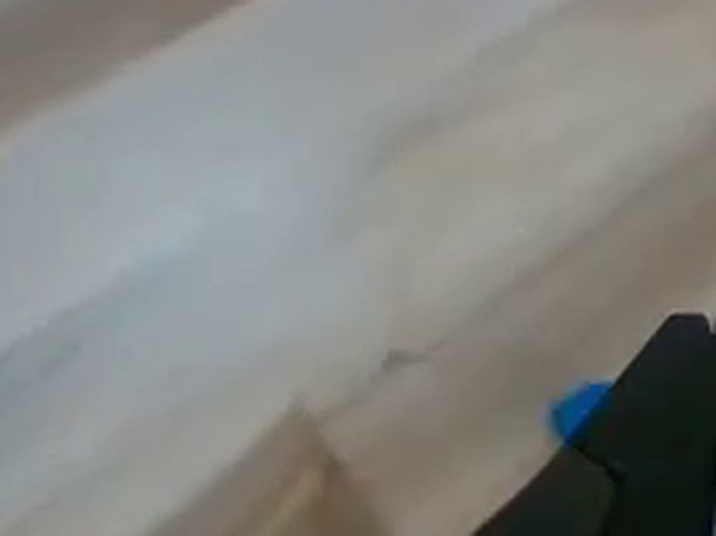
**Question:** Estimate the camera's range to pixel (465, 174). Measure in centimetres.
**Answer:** That's 26.3 centimetres.

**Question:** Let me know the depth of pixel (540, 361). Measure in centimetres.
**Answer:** Approximately 25.6 centimetres.

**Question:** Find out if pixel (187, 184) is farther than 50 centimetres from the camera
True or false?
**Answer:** False.

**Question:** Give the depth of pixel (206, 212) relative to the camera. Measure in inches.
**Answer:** About 10.3 inches from the camera.

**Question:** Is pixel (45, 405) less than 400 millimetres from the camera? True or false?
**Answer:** True.

